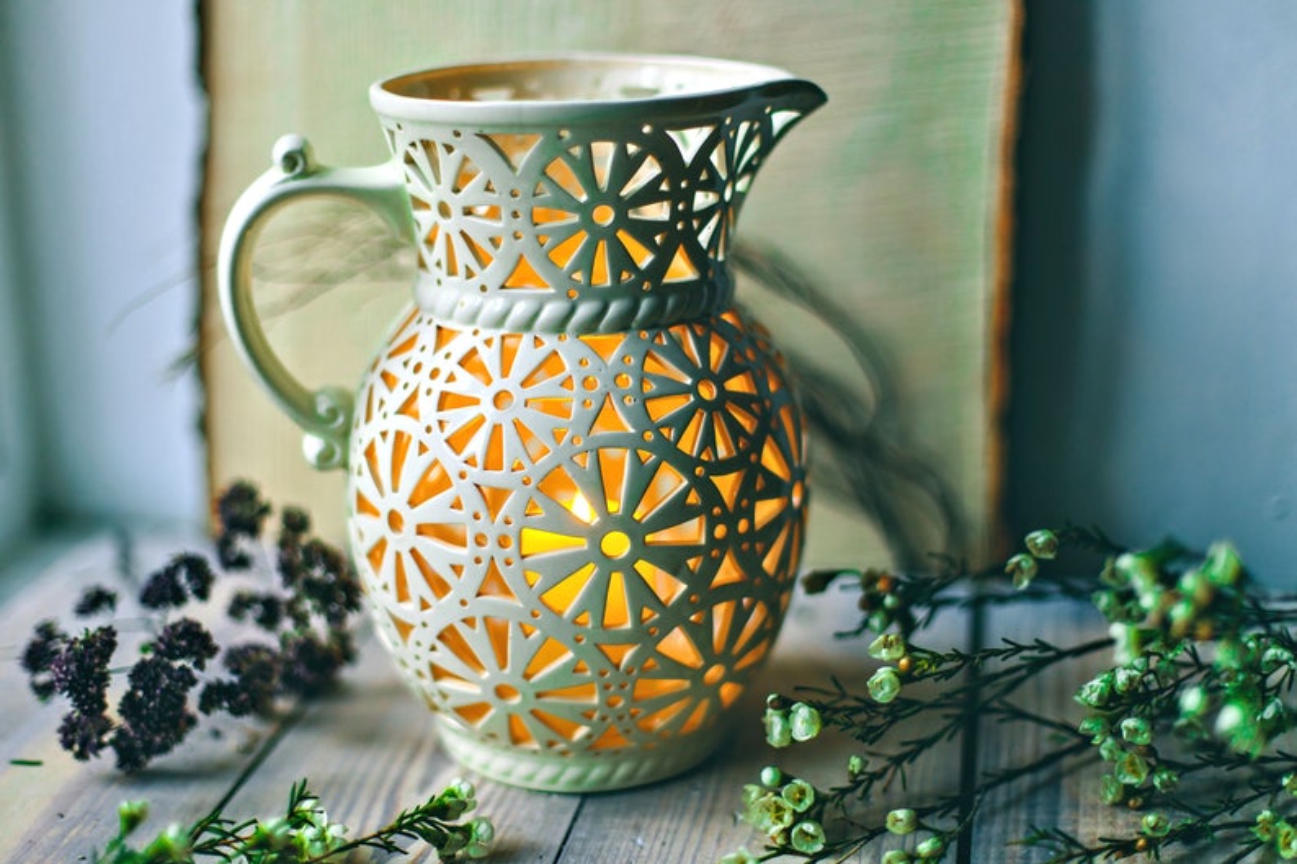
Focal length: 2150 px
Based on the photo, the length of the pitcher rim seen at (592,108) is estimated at 13.3 centimetres.
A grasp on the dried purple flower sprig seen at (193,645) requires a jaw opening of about 5.7 centimetres.
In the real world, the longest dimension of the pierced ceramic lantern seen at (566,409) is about 22.2 centimetres.
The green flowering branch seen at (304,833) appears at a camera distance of 64.2 centimetres.
